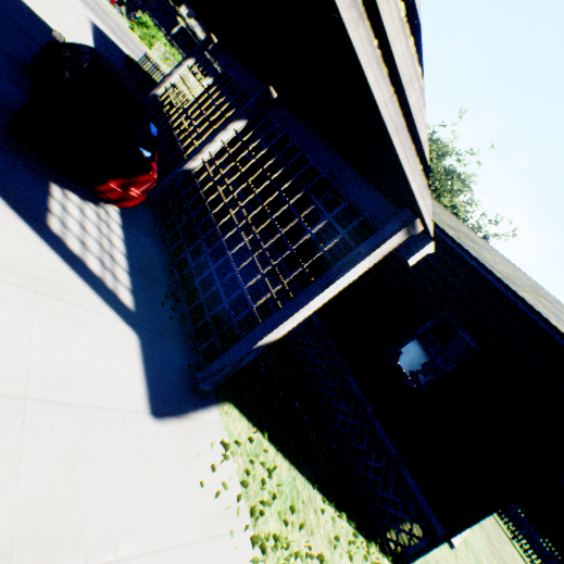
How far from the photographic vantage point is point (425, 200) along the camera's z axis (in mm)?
3671

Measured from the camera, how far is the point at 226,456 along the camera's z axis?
4.54 meters

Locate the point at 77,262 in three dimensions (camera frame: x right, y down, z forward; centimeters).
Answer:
(-267, -28, 464)

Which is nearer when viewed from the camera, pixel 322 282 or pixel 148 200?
pixel 322 282

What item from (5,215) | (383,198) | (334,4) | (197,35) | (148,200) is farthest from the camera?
(197,35)

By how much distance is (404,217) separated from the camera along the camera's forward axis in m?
4.16

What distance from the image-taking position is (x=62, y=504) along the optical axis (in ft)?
9.16

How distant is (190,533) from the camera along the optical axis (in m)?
3.52

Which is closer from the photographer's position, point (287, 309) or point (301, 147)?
point (287, 309)

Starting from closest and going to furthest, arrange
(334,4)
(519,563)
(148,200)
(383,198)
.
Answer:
(334,4) < (383,198) < (148,200) < (519,563)

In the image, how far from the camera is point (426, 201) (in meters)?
3.69

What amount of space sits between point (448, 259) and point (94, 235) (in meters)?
7.05

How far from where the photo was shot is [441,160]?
51.9 m

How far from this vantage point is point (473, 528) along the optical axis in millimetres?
12559

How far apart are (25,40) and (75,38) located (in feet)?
16.9

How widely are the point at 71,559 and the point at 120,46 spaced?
77.0ft

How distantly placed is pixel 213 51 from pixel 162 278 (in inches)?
325

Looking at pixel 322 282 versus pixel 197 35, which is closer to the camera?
pixel 322 282

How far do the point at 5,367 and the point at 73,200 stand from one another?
3263 mm

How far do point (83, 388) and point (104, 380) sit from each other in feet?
0.91

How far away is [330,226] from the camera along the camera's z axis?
9.89 metres

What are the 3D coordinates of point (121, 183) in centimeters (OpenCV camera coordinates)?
(-258, -161, 556)

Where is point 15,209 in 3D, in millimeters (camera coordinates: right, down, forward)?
(-3273, -919, 4331)
